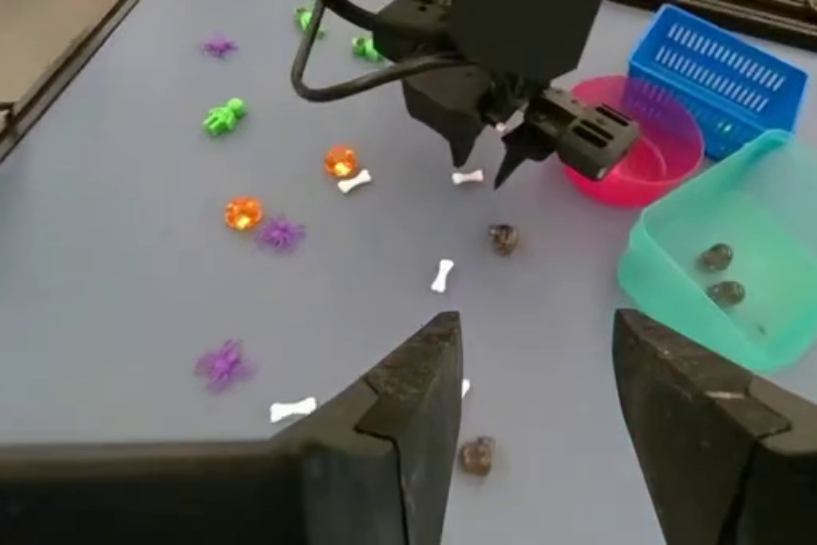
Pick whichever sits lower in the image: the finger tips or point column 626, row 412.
Point column 626, row 412
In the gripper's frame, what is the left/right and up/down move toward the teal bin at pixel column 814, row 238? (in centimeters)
Right: 26 cm, down: 8 cm
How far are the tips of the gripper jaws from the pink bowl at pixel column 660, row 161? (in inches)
15 in
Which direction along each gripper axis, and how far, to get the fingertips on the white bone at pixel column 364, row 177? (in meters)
Left: 0.10 m, down: 0.03 m, forward: 0.29 m
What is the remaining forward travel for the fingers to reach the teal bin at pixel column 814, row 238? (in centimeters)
31 cm
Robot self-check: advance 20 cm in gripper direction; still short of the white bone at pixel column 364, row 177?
Yes
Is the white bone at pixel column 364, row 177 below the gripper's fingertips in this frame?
No
